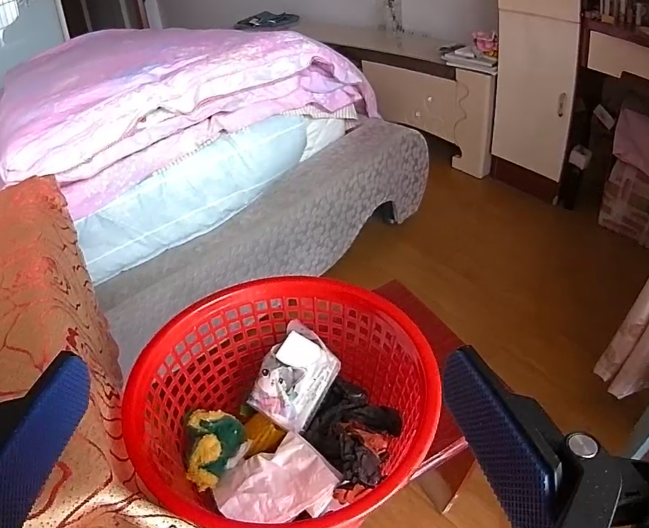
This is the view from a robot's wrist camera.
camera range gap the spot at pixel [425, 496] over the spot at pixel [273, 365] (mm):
362
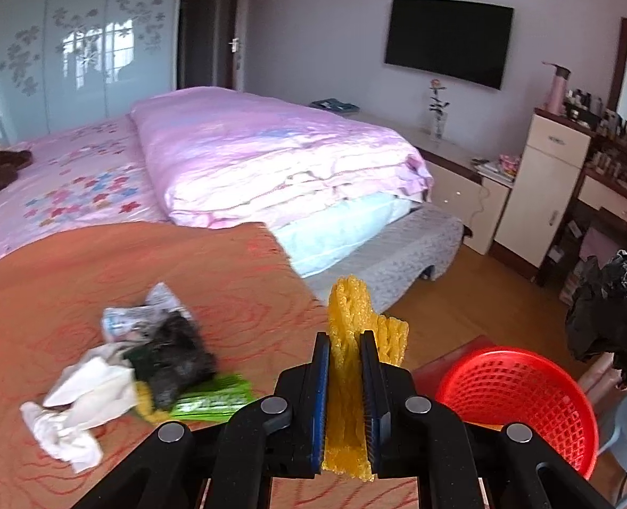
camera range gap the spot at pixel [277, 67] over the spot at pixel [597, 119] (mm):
2190
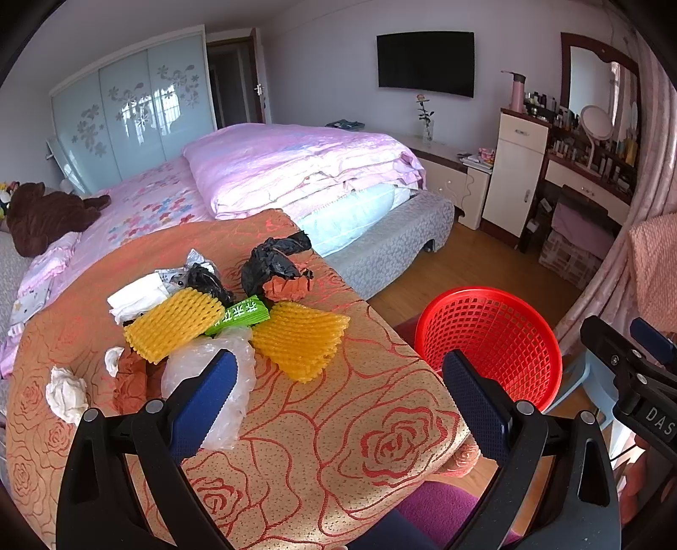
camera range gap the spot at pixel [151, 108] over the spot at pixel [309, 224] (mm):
1302
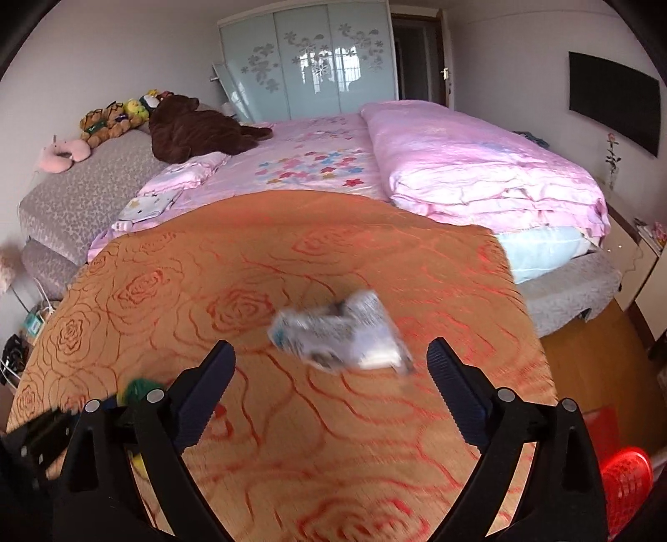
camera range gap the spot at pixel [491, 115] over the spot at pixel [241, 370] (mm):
2043
